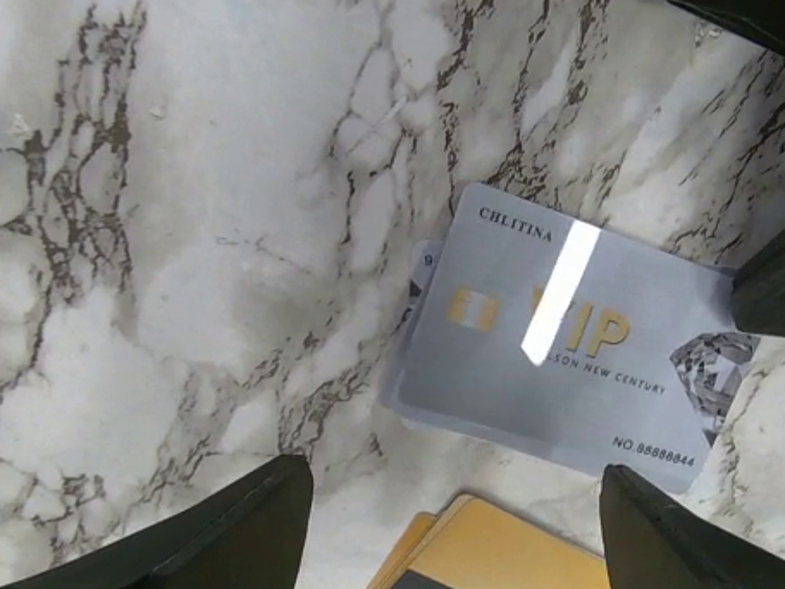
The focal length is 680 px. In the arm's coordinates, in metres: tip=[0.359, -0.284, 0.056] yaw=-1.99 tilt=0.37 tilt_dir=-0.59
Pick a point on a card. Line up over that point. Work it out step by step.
Card: at (636, 383)
Going straight down, the gripper lands at: (445, 401)
Gap right in the picture ≈ 0.051 m
Gap up in the picture ≈ 0.004 m
Picture right, in the arm's axes = (cos(yaw), sin(yaw)) = (cos(-1.99), sin(-1.99)) = (-0.407, -0.913)
Picture up, in the arm's axes = (-sin(yaw), cos(yaw)) = (0.913, -0.407)
Move = gap right × picture right + gap up × picture up = 0.051 × (-0.407, -0.913) + 0.004 × (0.913, -0.407) = (-0.017, -0.048) m
Goal = tip + move = (0.359, -0.284) + (-0.017, -0.048) = (0.342, -0.332) m
Distance to move = √((-0.017)² + (-0.048)²) = 0.051 m
Lined up before moving (within 0.02 m)? 0.051 ≥ 0.02, so no
